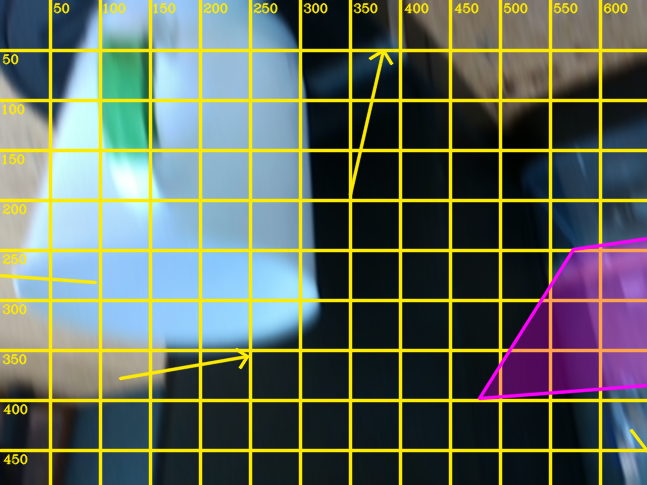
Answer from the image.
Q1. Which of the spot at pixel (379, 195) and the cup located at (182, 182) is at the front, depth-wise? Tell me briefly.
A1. Should be the cup located at (182, 182).

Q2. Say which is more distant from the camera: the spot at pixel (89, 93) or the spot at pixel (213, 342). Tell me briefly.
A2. The spot at pixel (213, 342) is the more distant one.

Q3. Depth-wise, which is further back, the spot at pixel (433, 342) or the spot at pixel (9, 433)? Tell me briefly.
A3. The spot at pixel (9, 433) is further.

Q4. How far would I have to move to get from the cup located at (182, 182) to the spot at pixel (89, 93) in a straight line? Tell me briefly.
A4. roughly 39 mm

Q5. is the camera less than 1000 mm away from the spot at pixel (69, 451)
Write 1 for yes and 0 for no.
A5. 1

